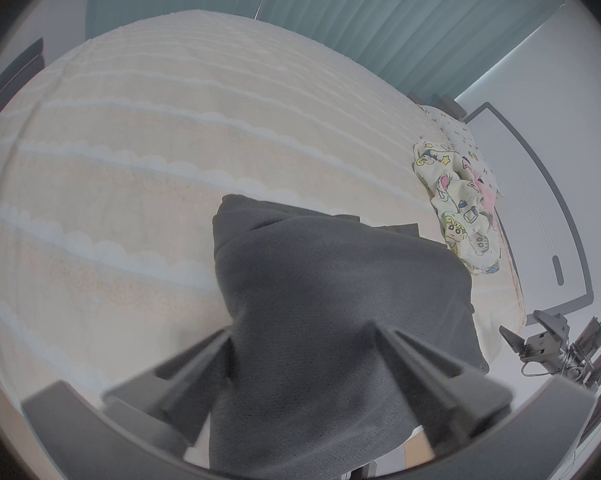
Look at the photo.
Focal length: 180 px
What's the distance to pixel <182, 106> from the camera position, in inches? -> roughly 5.5 inches
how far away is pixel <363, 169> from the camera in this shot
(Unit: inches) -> roughly 8.6 inches
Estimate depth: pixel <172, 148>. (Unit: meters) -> roughly 0.122 meters
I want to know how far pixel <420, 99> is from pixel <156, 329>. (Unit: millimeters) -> roughly 2003 millimeters
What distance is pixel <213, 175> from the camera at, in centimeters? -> roughly 12.9 centimeters
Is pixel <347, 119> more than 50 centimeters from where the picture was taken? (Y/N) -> N
